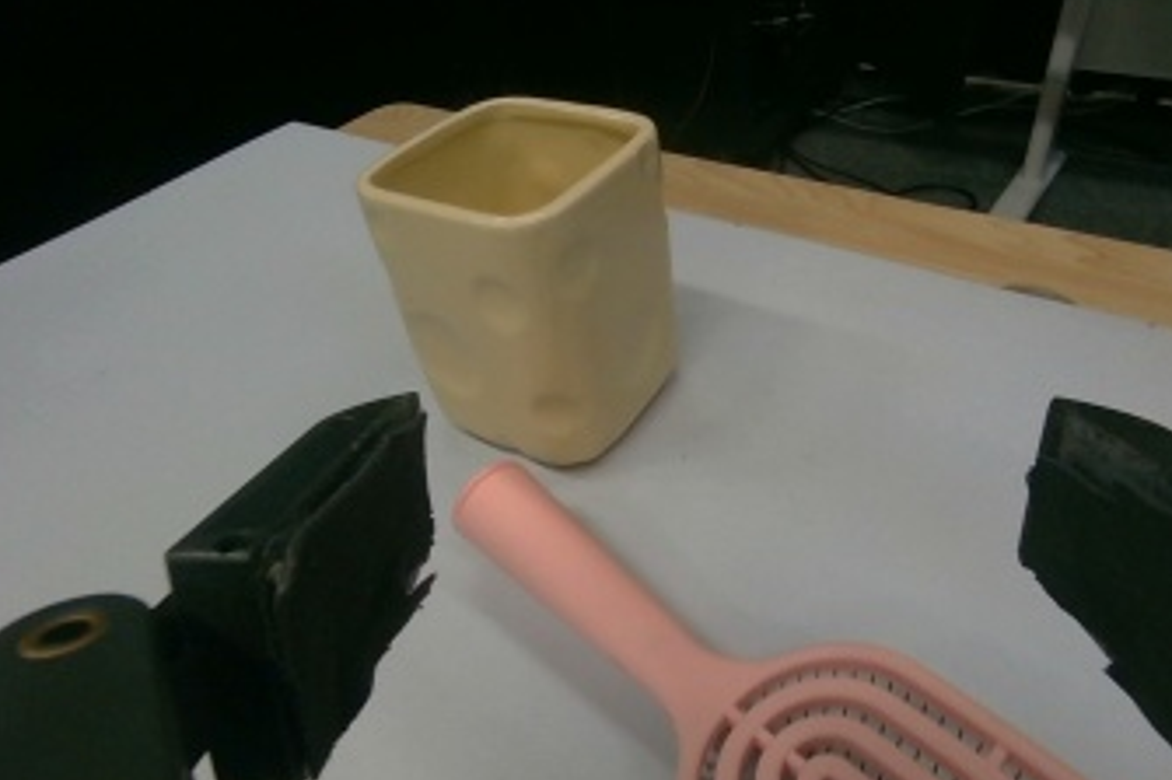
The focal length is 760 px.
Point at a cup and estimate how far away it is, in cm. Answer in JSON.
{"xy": [526, 267], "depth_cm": 22.6}
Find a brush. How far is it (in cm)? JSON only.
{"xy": [732, 680], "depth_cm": 19.9}
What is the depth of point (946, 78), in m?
1.588
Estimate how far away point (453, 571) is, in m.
0.264
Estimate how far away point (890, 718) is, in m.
0.179
